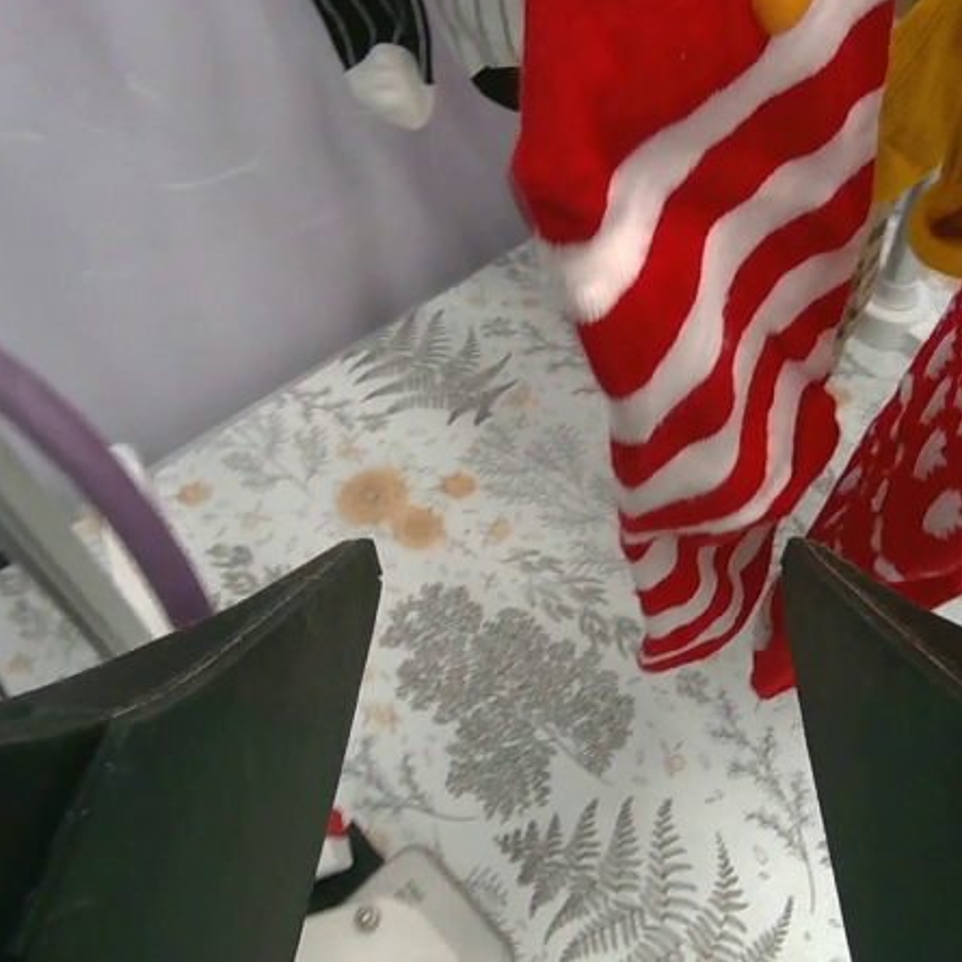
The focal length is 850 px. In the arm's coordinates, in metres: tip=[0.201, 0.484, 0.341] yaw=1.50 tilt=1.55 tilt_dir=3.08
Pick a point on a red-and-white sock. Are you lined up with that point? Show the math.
Red-and-white sock: pixel (692, 167)
Going straight down, the gripper lands at: (576, 561)
Offset right in the image ≈ 0.018 m
Offset up in the image ≈ 0.017 m
Image right, in the arm's axes = (cos(yaw), sin(yaw)) = (cos(1.50), sin(1.50)) = (0.071, 0.997)
Image up, in the arm's axes = (-sin(yaw), cos(yaw)) = (-0.997, 0.071)
Move = offset right × image right + offset up × image up = 0.018 × (0.071, 0.997) + 0.017 × (-0.997, 0.071) = (-0.016, 0.019) m
Target = tip + move = (0.201, 0.484) + (-0.016, 0.019) = (0.185, 0.503) m
Length of the move = √((-0.016)² + 0.019²) = 0.025 m
Lined up (within 0.02 m)? 0.025 ≥ 0.02, so no
